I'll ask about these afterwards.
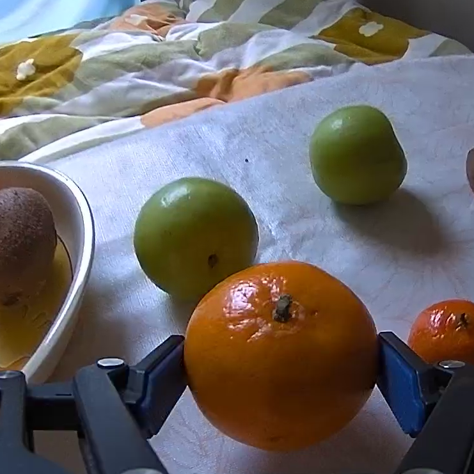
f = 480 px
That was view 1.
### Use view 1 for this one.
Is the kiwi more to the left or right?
Left

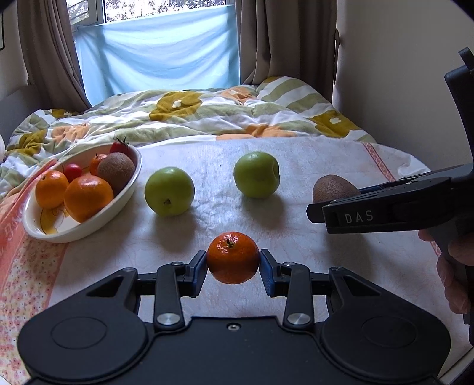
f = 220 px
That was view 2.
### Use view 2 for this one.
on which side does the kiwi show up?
Right

